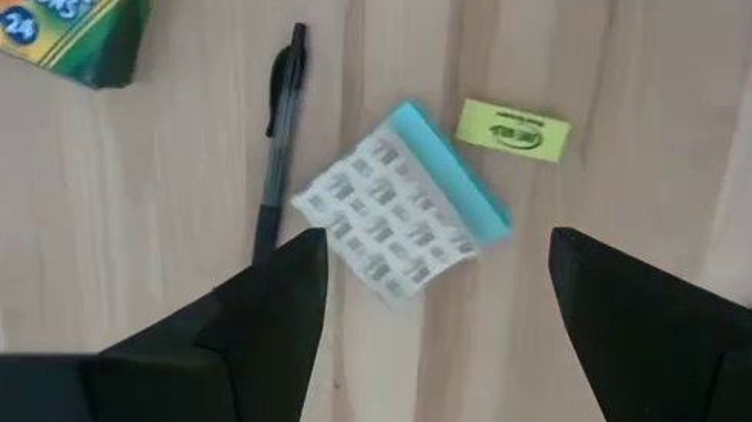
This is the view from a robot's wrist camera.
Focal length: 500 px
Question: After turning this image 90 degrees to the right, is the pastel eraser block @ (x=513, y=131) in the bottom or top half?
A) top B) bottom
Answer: B

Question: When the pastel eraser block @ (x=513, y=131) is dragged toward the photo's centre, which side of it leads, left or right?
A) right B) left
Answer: B

